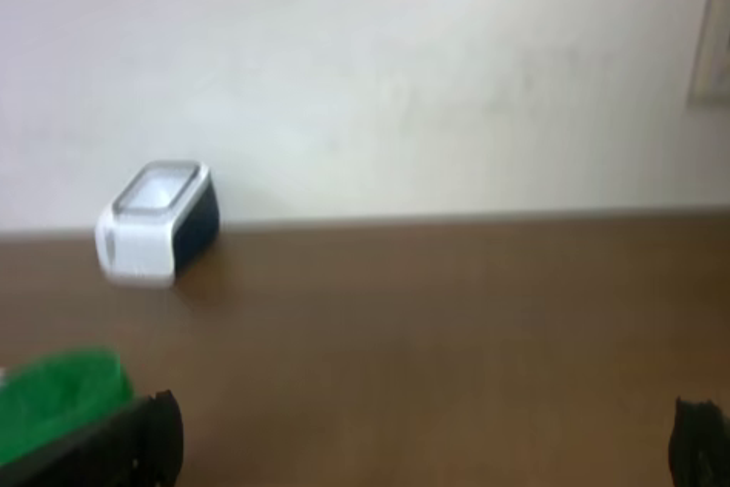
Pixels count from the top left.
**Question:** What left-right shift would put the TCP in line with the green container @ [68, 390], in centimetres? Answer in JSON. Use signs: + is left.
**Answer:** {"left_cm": 17.5}

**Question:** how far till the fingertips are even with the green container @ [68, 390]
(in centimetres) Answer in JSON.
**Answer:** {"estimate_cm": 12.6}

